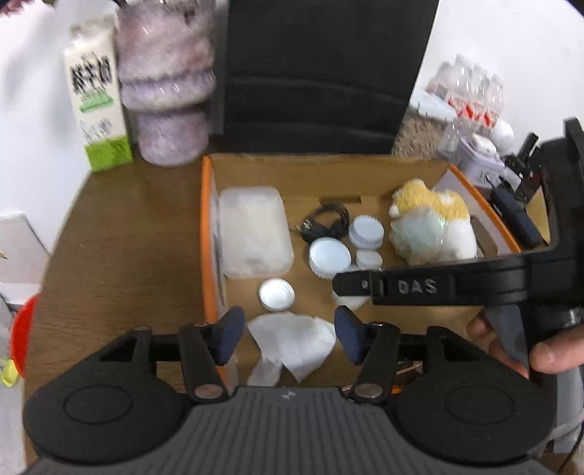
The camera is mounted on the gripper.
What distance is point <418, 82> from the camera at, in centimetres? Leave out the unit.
40.8

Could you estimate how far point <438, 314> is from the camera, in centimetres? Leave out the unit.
24.9

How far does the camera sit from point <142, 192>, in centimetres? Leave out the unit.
31.5

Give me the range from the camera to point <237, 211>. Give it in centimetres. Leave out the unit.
25.4

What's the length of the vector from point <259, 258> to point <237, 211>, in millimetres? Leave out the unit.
52

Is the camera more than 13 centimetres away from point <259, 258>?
Yes.

